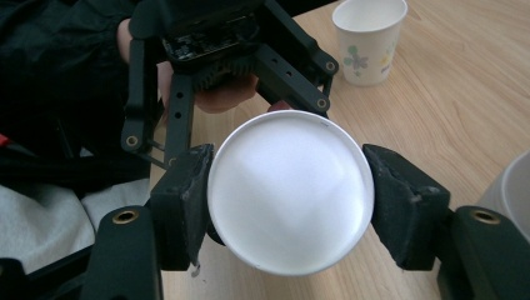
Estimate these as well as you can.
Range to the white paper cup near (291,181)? Depth: 8.7 centimeters.
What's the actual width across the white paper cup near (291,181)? About 5.1 centimeters across.
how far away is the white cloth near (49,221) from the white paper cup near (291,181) It comes to 31.5 centimeters.
